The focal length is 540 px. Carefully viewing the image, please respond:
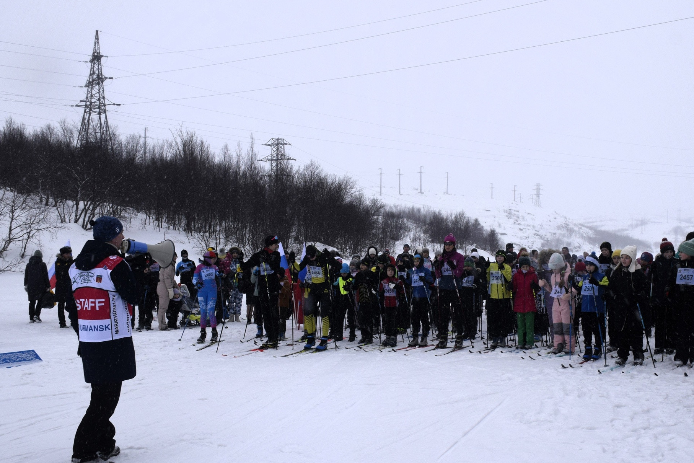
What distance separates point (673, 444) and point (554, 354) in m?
5.10

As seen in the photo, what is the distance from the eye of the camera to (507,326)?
1127 cm

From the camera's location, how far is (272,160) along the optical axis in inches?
1736

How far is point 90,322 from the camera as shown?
194 inches

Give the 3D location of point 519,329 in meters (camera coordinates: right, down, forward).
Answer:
(3.46, 1.97, 10.66)

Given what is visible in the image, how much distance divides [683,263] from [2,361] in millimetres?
11575

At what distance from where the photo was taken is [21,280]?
2596cm

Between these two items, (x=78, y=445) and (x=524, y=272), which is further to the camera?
(x=524, y=272)

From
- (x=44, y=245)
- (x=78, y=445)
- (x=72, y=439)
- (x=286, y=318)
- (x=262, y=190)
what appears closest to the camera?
(x=78, y=445)

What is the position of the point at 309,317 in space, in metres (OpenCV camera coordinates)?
(-0.78, 1.84, 11.86)

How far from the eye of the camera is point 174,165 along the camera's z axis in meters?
41.0

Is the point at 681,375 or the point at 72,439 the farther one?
the point at 681,375

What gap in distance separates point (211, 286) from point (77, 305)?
7.90 meters

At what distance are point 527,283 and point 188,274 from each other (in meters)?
9.09

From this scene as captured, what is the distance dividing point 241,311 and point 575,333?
10.0m

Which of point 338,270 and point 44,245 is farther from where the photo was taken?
point 44,245

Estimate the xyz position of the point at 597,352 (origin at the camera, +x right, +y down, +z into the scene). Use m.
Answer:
(4.43, 2.14, 9.28)

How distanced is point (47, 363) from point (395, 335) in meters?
6.42

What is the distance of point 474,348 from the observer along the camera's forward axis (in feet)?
36.1

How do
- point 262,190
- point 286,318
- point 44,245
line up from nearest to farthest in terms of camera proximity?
1. point 286,318
2. point 44,245
3. point 262,190

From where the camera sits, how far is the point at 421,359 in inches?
389

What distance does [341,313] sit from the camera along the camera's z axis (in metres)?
12.4

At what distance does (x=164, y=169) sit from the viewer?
40663 mm
